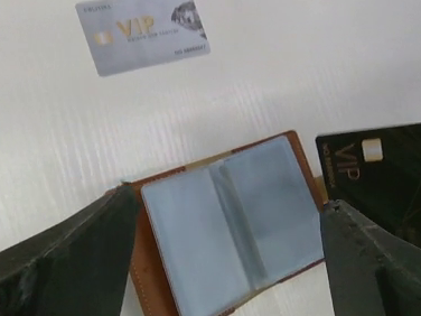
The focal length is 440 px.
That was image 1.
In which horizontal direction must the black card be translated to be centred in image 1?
Left.
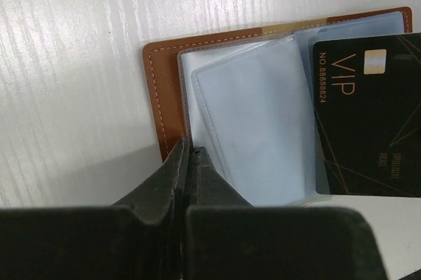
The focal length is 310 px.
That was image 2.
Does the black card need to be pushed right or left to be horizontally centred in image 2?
Left.
